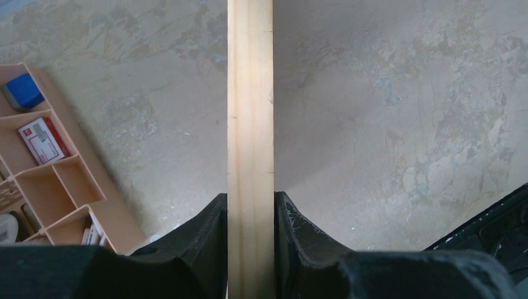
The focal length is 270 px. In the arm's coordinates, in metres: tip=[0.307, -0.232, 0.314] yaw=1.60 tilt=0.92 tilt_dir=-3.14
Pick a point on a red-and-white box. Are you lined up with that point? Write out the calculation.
Red-and-white box: pixel (43, 140)
Where the gripper would land if it went straight down: (254, 197)
Gap right in the picture ≈ -0.314 m
Gap up in the picture ≈ 0.061 m
Picture right, in the arm's axes = (cos(yaw), sin(yaw)) = (cos(1.60), sin(1.60)) = (-0.029, 1.000)
Picture up, in the arm's axes = (-sin(yaw), cos(yaw)) = (-1.000, -0.029)
Move = gap right × picture right + gap up × picture up = -0.314 × (-0.029, 1.000) + 0.061 × (-1.000, -0.029) = (-0.052, -0.316) m
Target = tip + move = (0.307, -0.232) + (-0.052, -0.316) = (0.255, -0.548) m
Length of the move = √((-0.052)² + (-0.316)²) = 0.320 m
Lined up (within 0.02 m)? 0.320 ≥ 0.02, so no
